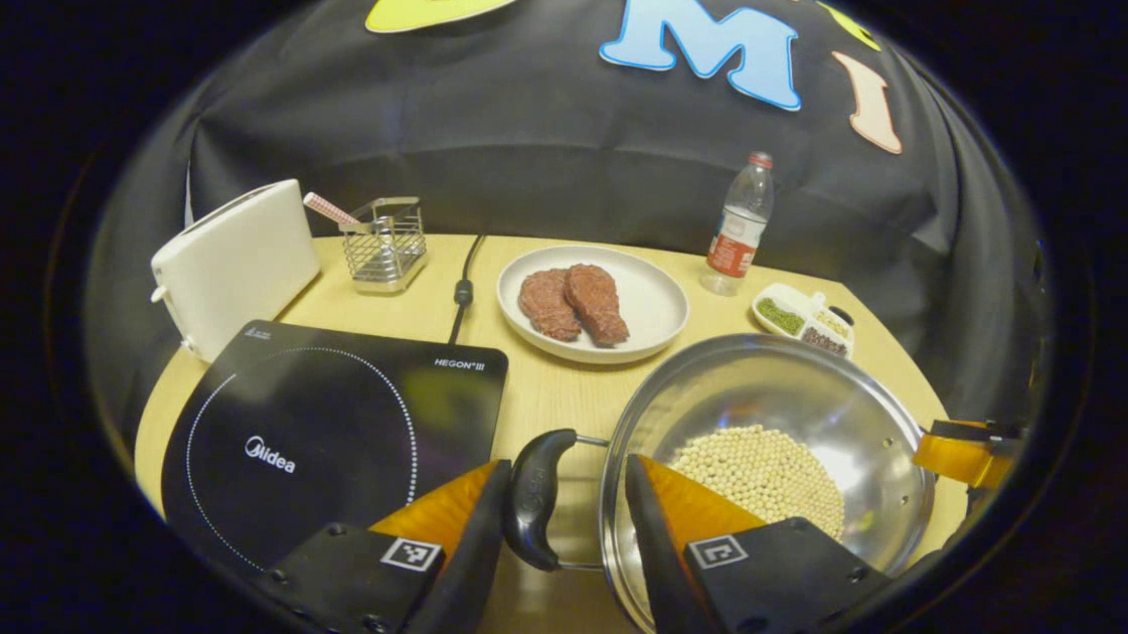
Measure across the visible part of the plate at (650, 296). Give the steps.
True size ~ 21.5 cm
Edges: (498, 299), (688, 310)
Apparent size = sqrt((688 - 498)**2 + (310 - 299)**2) = 190 px
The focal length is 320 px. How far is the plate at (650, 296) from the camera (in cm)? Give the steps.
Depth = focal length * true size / apparent size = 320 * 21.5 / 190 = 36.2 cm
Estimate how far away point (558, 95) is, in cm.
36.2
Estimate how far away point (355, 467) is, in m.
0.138
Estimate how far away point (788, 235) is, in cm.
50.2
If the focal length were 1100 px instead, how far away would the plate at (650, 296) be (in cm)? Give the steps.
Depth = focal length * true size / apparent size = 1100 * 21.5 / 190 = 124.5 cm
